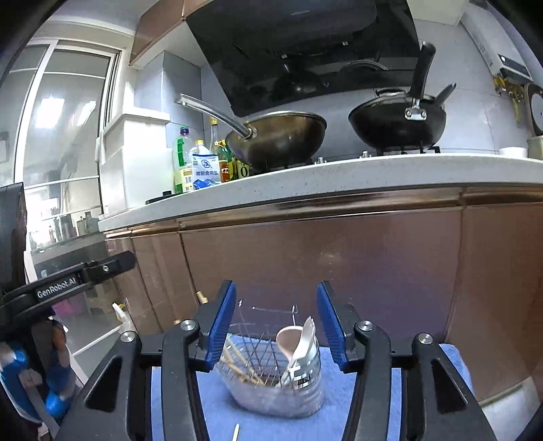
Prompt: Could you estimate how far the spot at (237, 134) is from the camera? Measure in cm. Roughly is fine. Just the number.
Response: 50

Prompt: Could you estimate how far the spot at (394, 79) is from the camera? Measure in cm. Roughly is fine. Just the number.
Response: 58

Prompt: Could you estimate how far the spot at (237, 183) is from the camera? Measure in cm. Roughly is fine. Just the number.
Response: 35

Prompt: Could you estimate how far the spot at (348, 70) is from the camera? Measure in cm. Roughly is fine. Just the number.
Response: 61

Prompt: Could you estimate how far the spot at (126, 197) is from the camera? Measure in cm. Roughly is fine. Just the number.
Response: 52

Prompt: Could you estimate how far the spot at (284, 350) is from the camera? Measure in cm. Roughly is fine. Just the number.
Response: 23

